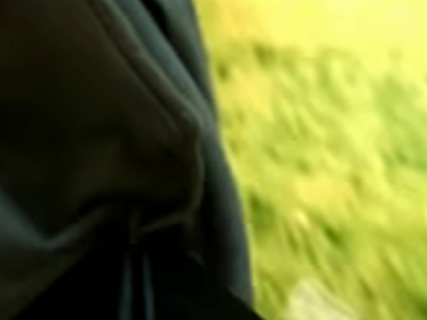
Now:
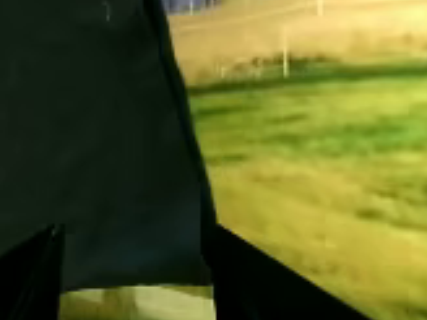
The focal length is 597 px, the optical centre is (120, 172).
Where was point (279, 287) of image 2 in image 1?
on the gripper
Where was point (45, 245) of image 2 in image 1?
on the gripper
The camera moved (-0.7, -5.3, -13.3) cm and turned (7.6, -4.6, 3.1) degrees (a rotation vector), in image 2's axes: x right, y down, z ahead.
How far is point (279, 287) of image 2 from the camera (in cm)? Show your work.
Same point in image 1: it moves with the camera, so can't triangulate
Estimated depth ≈ 12.4 cm
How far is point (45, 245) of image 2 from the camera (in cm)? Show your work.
Same point in image 1: it moves with the camera, so can't triangulate
Estimated depth ≈ 14.7 cm
